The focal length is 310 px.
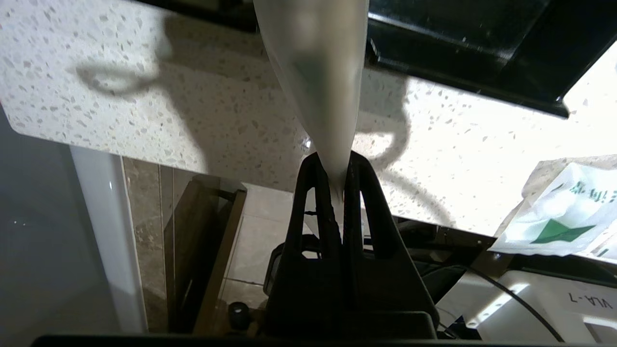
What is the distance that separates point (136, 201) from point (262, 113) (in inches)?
20.09

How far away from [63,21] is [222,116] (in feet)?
0.286

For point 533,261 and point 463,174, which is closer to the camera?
point 463,174

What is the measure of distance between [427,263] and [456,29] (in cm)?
30.8

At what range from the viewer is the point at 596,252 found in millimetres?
249

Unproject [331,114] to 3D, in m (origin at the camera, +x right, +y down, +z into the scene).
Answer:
(0.007, -0.020, 0.102)

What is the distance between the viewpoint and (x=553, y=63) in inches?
5.17

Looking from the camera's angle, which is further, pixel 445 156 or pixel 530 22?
pixel 445 156

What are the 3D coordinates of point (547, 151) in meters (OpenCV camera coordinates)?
(0.146, -0.016, 0.192)

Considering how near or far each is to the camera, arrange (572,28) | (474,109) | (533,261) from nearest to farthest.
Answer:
1. (572,28)
2. (474,109)
3. (533,261)

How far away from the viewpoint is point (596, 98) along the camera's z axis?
0.561 ft

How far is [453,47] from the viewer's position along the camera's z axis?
151 mm

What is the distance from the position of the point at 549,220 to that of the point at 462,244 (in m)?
0.217

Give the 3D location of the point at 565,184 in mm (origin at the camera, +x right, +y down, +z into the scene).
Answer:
(160, 5, 196)

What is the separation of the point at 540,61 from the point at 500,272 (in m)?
0.352

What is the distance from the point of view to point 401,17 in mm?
147

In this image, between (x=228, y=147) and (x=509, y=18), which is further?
(x=228, y=147)

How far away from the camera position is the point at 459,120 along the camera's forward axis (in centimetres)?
18.1

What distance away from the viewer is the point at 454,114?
0.588ft

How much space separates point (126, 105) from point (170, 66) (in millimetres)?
39

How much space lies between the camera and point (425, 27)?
149 mm

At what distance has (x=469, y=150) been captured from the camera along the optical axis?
19.4 cm

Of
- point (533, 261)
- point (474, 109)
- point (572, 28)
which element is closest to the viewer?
point (572, 28)
